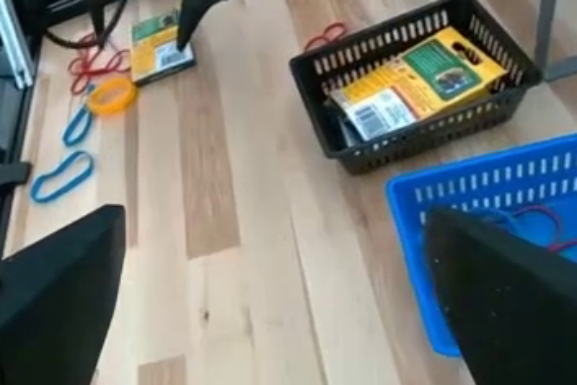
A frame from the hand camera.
Input: remaining TCP advance to the yellow packet @ (418, 80)? Reply in plain English.
Output: Still 30.6 cm.
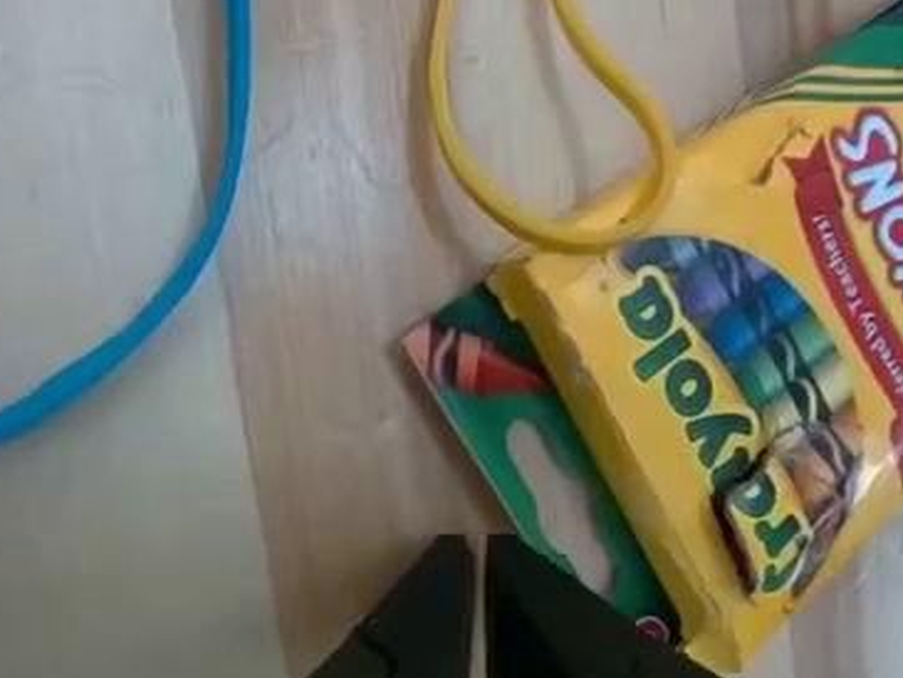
Input: remaining TCP advance to the crayon packet @ (790, 303)? Reply in plain English.
Output: Still 0.8 cm.
